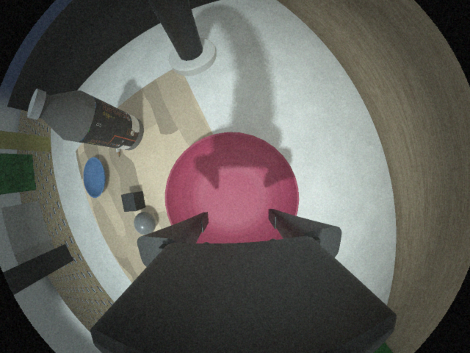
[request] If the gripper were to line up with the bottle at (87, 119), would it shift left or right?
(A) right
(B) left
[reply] B
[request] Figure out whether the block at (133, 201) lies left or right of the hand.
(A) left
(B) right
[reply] A
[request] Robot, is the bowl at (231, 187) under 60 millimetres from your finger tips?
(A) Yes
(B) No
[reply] B
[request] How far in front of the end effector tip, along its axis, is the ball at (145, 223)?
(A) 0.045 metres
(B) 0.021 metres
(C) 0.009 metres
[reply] A
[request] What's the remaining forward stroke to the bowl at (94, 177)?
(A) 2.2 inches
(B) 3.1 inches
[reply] B
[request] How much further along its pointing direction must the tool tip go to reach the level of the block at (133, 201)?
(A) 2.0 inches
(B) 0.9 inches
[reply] A
